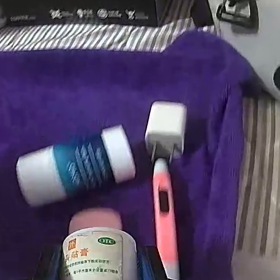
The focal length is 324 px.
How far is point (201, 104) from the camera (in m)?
0.246
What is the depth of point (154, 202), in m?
0.203
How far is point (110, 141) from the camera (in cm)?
20.9
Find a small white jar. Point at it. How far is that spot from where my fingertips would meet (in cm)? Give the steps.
Where the fingertips would meet: pixel (103, 261), depth ≈ 12.9 cm
Small white jar: pixel (100, 279), depth ≈ 9.9 cm
Ahead = object depth - fingertip depth = 9.9 - 12.9 = -3.0 cm
Right of the fingertips ≈ -0.1 cm
Down from the fingertips ≈ -0.3 cm
Total distance = √(ahead² + right² + down²) = √((-3.0)² + (-0.1)² + (-0.3)²) = 3.0 cm
